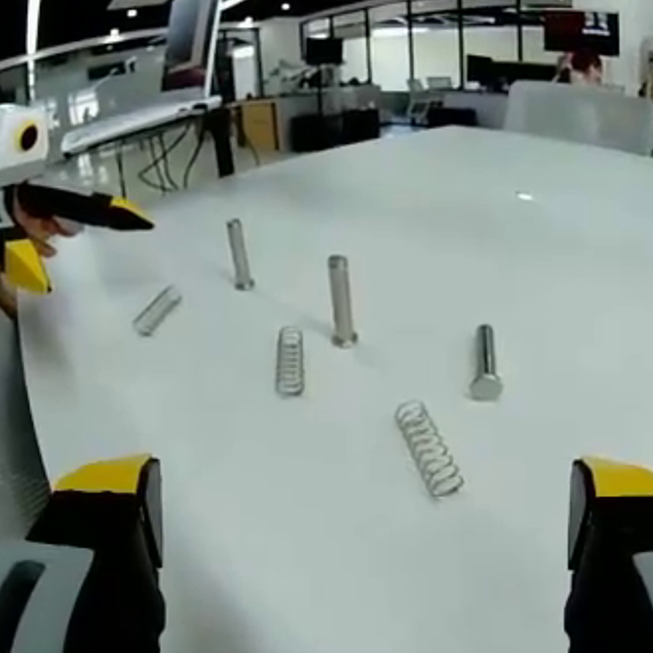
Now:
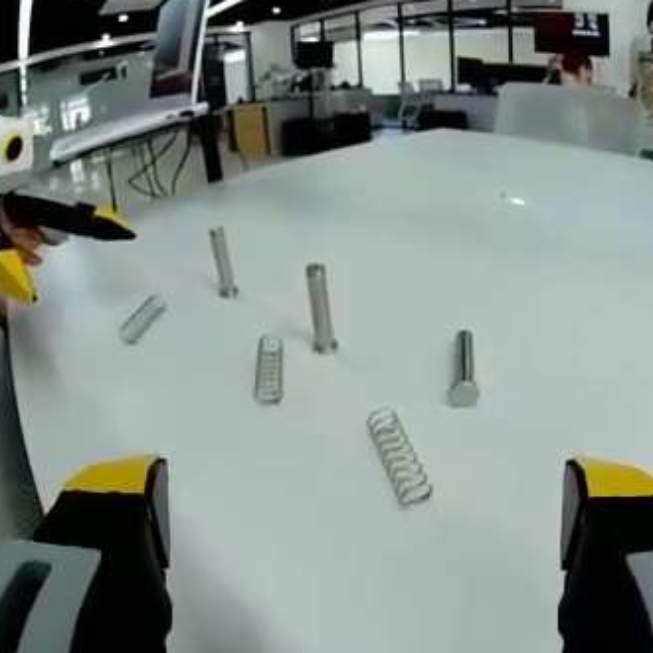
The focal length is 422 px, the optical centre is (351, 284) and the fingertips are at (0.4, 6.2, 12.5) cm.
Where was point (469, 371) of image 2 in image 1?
[491, 365]
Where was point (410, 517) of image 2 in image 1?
[437, 511]
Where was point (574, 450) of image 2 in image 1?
[585, 451]
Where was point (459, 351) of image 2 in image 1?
[481, 345]
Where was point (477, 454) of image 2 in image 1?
[501, 448]
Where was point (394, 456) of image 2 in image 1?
[424, 448]
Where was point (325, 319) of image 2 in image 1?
[346, 312]
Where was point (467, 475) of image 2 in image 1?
[492, 470]
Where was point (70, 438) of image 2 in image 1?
[81, 431]
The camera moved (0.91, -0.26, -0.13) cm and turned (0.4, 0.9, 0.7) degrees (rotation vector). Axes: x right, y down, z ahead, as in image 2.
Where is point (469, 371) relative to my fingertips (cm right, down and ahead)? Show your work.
In image 1: (491, 365)
Lens distortion: too large to triangulate
Depth by eye ≈ 22.9 cm
Right of the camera ≈ 6.7 cm
Down from the camera ≈ 4.9 cm
Offset = (right, down, depth) − fingertips = (6.7, 4.9, 22.9) − (0.4, 6.2, 12.5) = (6.3, -1.3, 10.4) cm
Between the fingers? no
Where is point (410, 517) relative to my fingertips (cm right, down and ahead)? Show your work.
In image 1: (437, 511)
Lens distortion: too large to triangulate
Depth by eye ≈ 15.9 cm
Right of the camera ≈ 2.5 cm
Down from the camera ≈ 9.9 cm
Offset = (right, down, depth) − fingertips = (2.5, 9.9, 15.9) − (0.4, 6.2, 12.5) = (2.1, 3.7, 3.4) cm
Between the fingers? no
